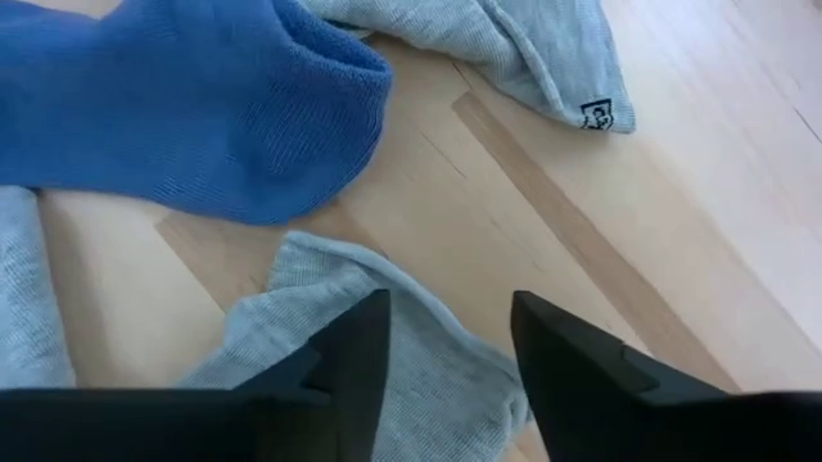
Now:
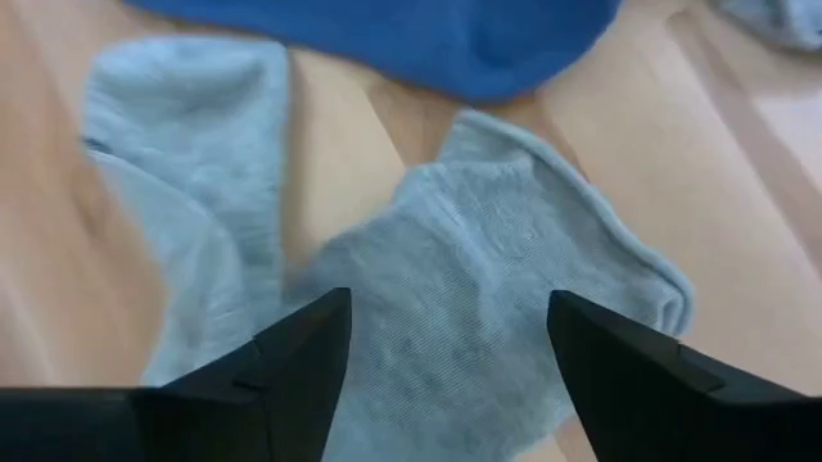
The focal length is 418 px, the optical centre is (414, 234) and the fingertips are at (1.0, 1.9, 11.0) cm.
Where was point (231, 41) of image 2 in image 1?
out of view
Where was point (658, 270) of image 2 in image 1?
[498, 366]
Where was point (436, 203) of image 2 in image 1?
[265, 337]
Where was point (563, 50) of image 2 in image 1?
[345, 160]
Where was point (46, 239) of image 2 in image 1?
out of view
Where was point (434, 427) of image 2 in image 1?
out of view
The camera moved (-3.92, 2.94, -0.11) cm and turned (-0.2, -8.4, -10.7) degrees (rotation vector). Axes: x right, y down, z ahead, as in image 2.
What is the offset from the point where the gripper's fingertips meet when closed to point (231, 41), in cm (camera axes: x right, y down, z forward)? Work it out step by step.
Match in image 1: out of view, so can't triangulate
Estimated depth ≈ 12.8 cm
Right of the camera = (x - centre x) · depth / focal length = (231 - 414) · 12.8 / 418 = -5.6 cm
Down from the camera = (y - centre y) · depth / focal length = (41 - 234) · 12.8 / 418 = -5.9 cm
Offset = (right, down, depth) - fingertips = (-5.6, -5.9, 12.8) - (1.0, 1.9, 11.0) = (-6.6, -7.8, 1.8) cm
Is that point where the fingertips would close? no
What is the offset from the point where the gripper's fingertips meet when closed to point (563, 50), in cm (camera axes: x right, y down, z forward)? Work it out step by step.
Match in image 1: (345, 160)
Lens distortion: small
Without the rotation = (345, 160) rotated by (0.2, 8.4, 10.7) degrees = (421, 154)
Shift in x = 421 - 563 = -142 px
Pixels from centre = 421 - 414 = 7 px
Depth = (focal length · move right - pixels from centre · move ahead) / shift = (418 · (-3.92) - 7 · (-0.11)) / (-142) = (-1638.56 - (-0.77)) / (-142) = -1637.79 / (-142) = 11.5 cm
Right of the camera = (x - centre x) · depth / focal length = (563 - 414) · 11.5 / 418 = 4.1 cm
Down from the camera = (y - centre y) · depth / focal length = (50 - 234) · 11.5 / 418 = -5.1 cm
Offset = (right, down, depth) - fingertips = (4.1, -5.1, 11.5) - (1.0, 1.9, 11.0) = (3.1, -7.0, 0.5) cm
Is that point where the fingertips would close? no
